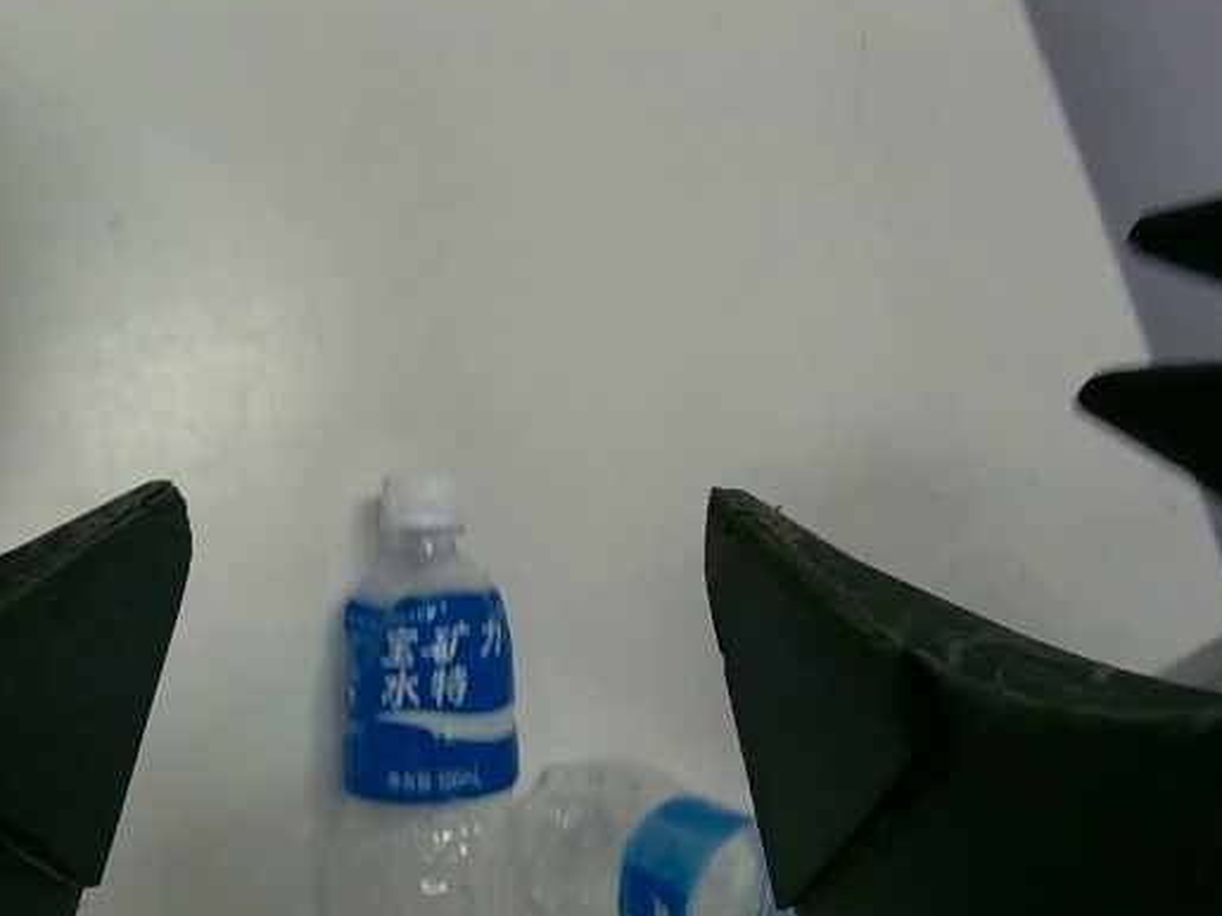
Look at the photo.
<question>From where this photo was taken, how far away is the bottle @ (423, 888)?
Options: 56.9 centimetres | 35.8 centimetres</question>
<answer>35.8 centimetres</answer>
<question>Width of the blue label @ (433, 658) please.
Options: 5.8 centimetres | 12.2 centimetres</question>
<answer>5.8 centimetres</answer>
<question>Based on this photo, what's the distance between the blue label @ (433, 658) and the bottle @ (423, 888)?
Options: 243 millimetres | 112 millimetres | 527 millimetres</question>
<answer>112 millimetres</answer>
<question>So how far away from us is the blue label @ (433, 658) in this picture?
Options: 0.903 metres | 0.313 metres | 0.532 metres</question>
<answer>0.313 metres</answer>
